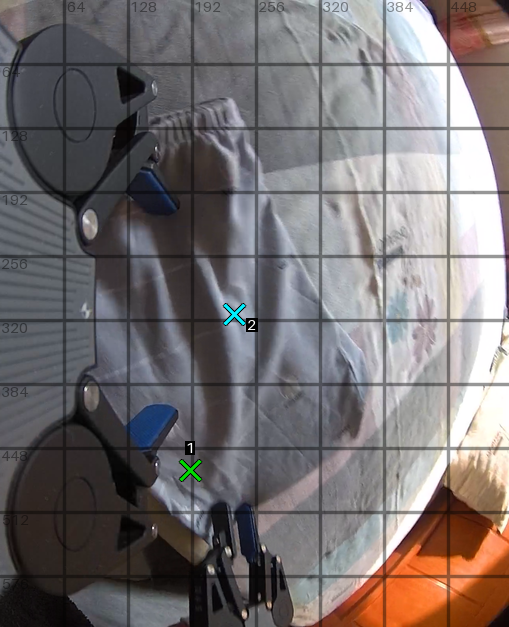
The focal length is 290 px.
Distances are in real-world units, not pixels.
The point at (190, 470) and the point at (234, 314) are 12.4 cm apart.
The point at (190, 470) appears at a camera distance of 19.5 cm.
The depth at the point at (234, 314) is 18.9 cm.
